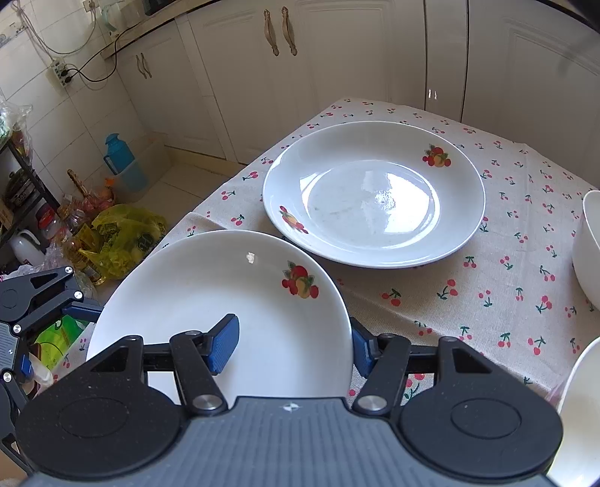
1. Estimate how far from the lens the spot at column 129, row 233 is. Spell it out.
ninety-six centimetres
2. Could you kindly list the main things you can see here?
Plates, white bowls, patterned tablecloth, cupboards, blue jug, plastic bags, gripper
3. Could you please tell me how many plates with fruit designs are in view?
Two plates
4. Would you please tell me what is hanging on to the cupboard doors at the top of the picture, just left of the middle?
Those are a pair of door handles.
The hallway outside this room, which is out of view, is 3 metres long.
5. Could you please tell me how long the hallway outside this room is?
The hallway is 3 metres long.
